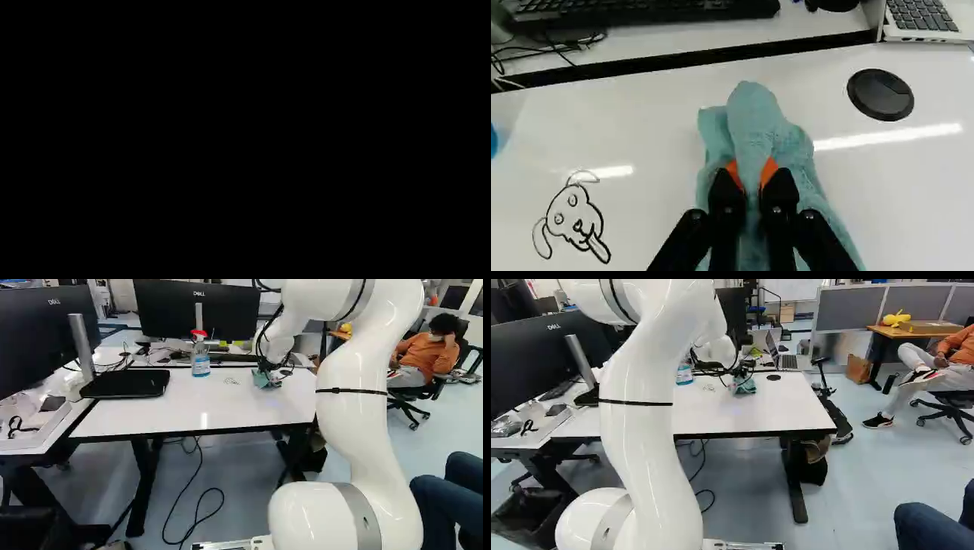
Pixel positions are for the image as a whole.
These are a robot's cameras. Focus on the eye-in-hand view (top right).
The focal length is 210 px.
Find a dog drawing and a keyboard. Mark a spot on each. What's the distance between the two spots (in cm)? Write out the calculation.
Dog drawing: at (573, 219), depth ≈ 22.4 cm
Keyboard: at (646, 0), depth ≈ 34.3 cm
Offset across the image ≈ 31.1 cm
Depth offset = 34.3 - 22.4 = 11.9 cm
Total distance = sqrt(offset across the image^2 + depth offset^2) = sqrt(31.1^2 + 11.9^2) = 33.3 cm
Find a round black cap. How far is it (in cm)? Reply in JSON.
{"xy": [881, 94], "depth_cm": 29.4}
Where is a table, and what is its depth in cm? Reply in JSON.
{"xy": [940, 228], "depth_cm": 21.8}
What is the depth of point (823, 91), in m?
0.300
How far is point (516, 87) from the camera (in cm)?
31.1
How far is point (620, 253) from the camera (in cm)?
21.0
